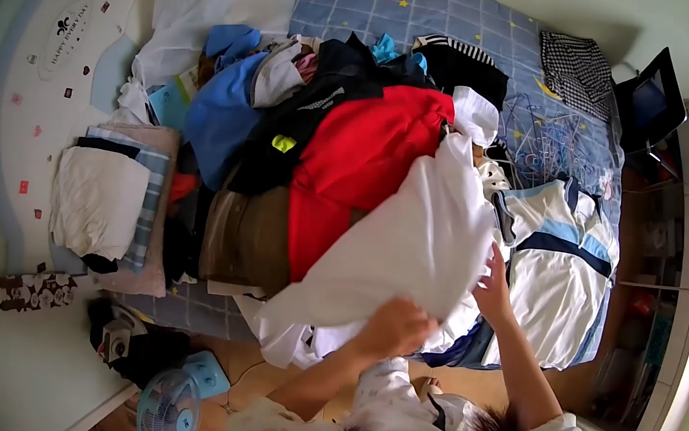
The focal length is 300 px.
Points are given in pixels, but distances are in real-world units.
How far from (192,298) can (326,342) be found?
46.1 centimetres

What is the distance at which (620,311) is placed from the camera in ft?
4.52

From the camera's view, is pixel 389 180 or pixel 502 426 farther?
pixel 389 180

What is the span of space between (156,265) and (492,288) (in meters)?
0.88

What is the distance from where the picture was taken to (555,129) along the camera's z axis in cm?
87.2

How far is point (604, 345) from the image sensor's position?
1411 mm

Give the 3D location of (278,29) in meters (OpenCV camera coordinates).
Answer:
(-0.233, -0.597, 0.800)

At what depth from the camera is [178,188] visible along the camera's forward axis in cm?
84.6

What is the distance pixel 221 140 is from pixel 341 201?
1.233 feet

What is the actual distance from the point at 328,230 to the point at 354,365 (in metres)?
0.27

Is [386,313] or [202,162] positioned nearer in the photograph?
[386,313]

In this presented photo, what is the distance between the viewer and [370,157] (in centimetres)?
59.1

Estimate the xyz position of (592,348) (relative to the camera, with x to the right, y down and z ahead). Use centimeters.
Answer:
(107.0, 58.5, 84.9)

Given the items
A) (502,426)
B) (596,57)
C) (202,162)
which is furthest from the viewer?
(596,57)

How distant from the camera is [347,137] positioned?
1.922ft

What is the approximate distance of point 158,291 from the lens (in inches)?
30.06

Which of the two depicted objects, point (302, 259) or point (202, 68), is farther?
point (202, 68)

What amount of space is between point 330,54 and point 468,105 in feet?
1.52

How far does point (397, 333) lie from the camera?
398 millimetres

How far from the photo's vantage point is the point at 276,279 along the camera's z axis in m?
0.60

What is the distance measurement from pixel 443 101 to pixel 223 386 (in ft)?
5.10

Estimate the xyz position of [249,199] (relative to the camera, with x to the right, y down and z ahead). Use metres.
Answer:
(-0.210, -0.037, 0.628)

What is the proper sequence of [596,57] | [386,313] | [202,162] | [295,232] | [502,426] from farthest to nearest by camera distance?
[596,57] → [202,162] → [295,232] → [386,313] → [502,426]
